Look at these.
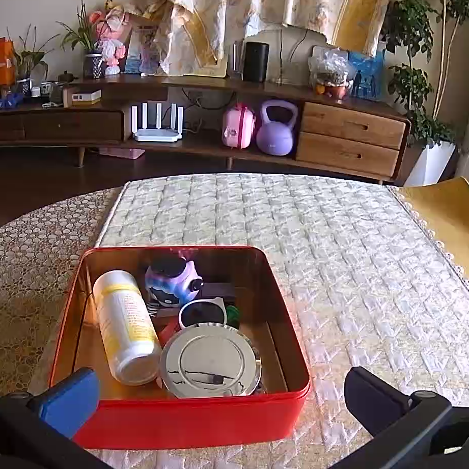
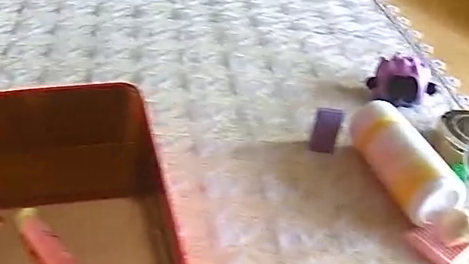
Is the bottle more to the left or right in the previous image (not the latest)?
left

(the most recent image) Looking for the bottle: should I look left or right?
right

